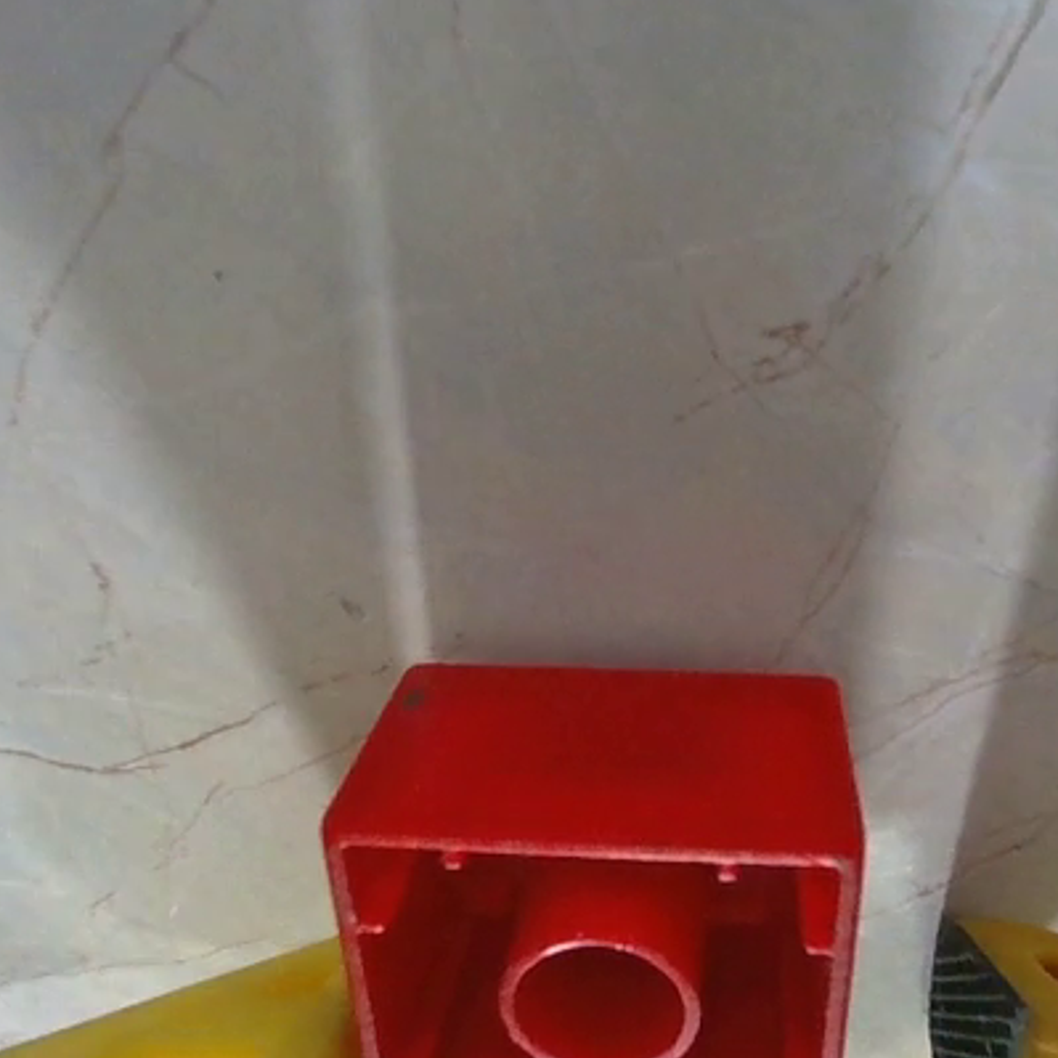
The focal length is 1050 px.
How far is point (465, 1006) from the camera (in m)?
0.078
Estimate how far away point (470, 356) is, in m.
0.072
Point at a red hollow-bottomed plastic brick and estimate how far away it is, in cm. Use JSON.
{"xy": [529, 929], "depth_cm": 6.6}
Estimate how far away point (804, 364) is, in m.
0.071
